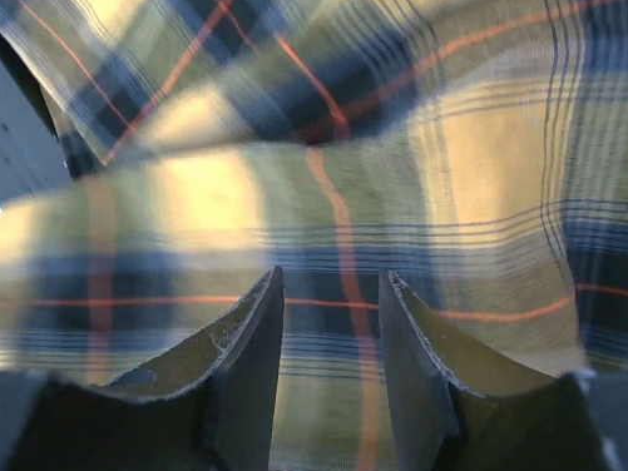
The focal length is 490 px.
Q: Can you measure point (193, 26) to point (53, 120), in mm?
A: That's roughly 161 mm.
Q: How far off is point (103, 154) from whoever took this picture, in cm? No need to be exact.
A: 31 cm, roughly.
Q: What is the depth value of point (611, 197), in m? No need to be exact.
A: It's roughly 0.17 m from the lens.
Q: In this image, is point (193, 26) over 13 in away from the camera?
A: No
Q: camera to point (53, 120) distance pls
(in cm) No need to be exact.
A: Around 35 cm.
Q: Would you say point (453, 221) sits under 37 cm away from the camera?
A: Yes
